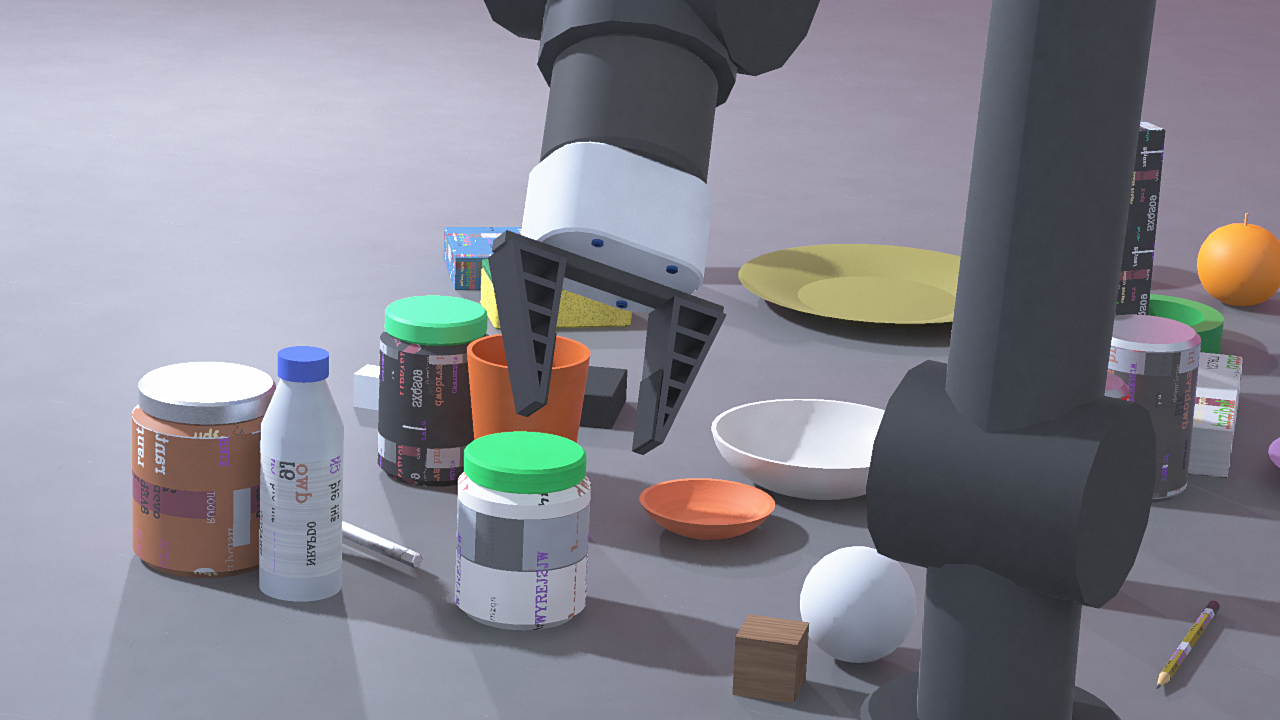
How much distance separates the camera from the bowl at (707, 507) (feet)? Reply in plain English.
Looks like 7.0 ft.
How much distance separates the camera from point (911, 131) (feet)? Reply in plain English.
Looks like 10.4 ft.
How much distance separates the camera from the jar at (426, 388) (feet)? Reply in plain English.
Looks like 7.0 ft.
How much distance separates the camera from the pencil at (1188, 643) (feet)? Reply in plain English.
Looks like 6.4 ft.
How much distance separates the camera from the ball at (858, 604) (feet)? Reply in plain English.
Looks like 6.1 ft.
How much distance separates the camera from point (127, 326) (feet)? Reply in plain English.
Looks like 8.1 ft.
How far away does point (677, 695) sit from the point where this was shot (feet)? Reply in plain English.
It's about 6.1 ft away.
